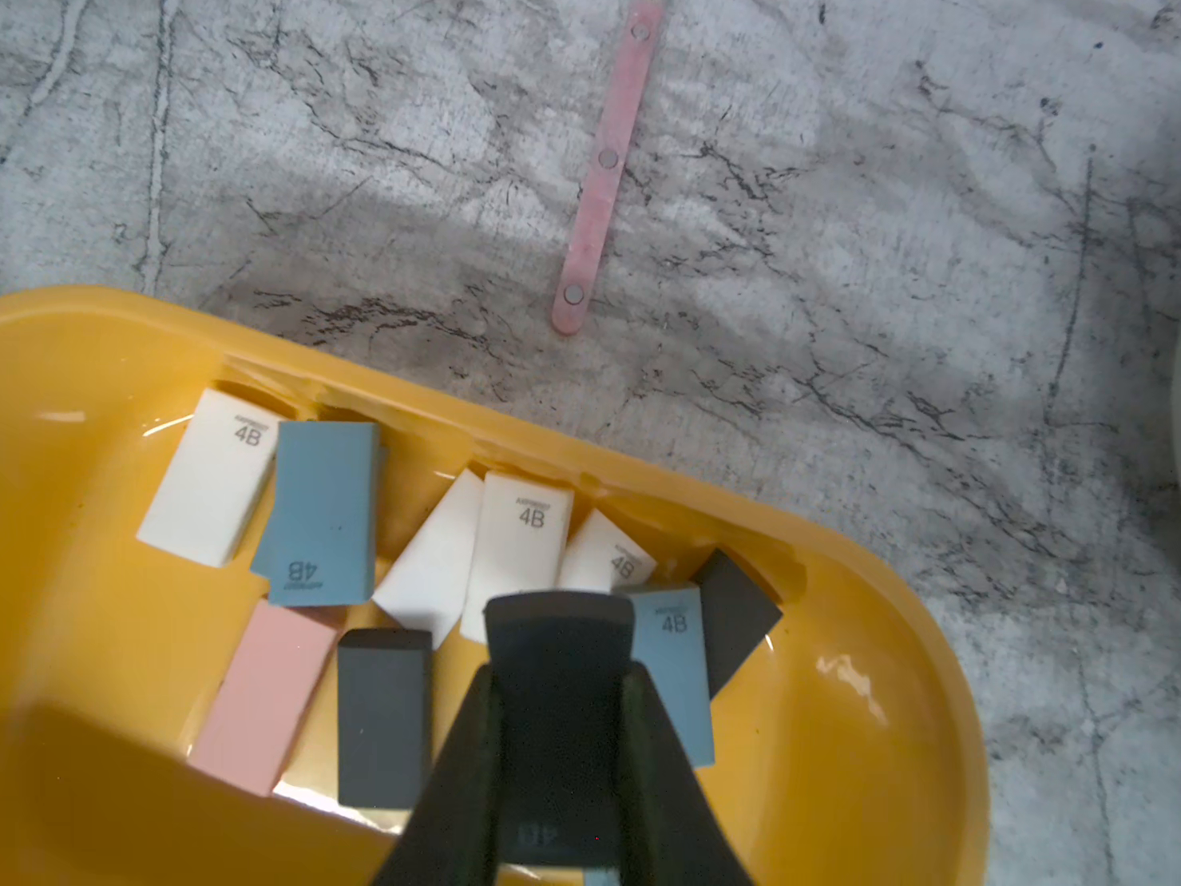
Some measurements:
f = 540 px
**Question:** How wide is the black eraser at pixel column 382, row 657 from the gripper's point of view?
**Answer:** 25 mm

